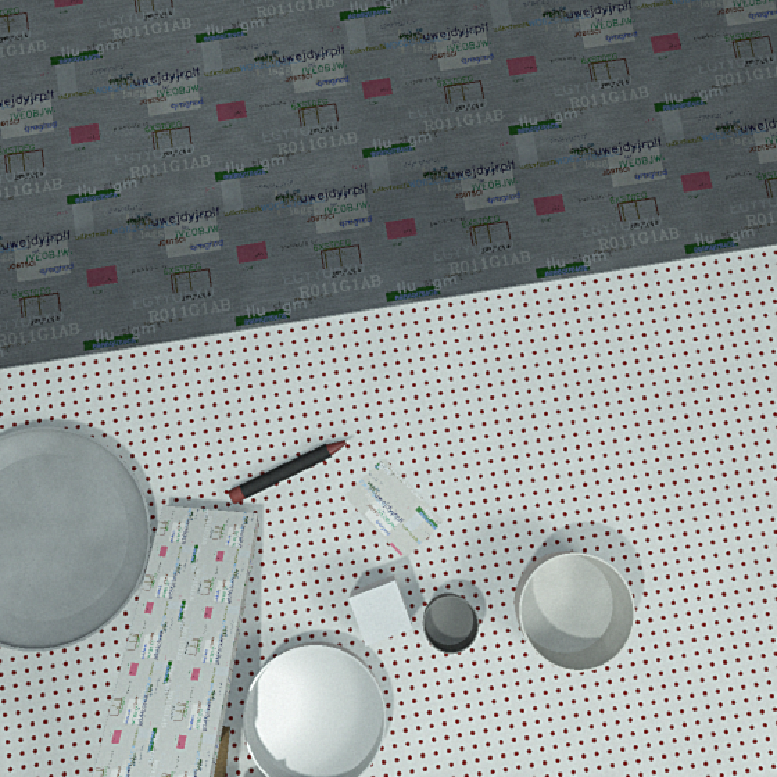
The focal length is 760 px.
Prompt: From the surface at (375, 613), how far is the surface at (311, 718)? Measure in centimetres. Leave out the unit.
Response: 12.8

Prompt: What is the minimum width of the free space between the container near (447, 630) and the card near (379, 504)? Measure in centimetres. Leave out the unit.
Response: 4.6

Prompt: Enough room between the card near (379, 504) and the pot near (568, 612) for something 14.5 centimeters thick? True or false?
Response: False.

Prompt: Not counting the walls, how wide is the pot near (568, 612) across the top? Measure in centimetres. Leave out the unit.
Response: 10.1

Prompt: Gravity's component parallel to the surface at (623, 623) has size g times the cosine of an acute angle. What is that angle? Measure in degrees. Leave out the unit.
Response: 3

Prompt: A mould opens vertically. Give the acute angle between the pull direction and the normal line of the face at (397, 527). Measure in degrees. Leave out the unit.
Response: 0

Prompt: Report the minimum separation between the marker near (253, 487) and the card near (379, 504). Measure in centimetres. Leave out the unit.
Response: 3.5

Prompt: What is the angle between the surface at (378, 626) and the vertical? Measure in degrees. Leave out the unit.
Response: 90

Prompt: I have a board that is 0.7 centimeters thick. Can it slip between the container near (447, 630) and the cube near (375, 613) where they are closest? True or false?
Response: True.

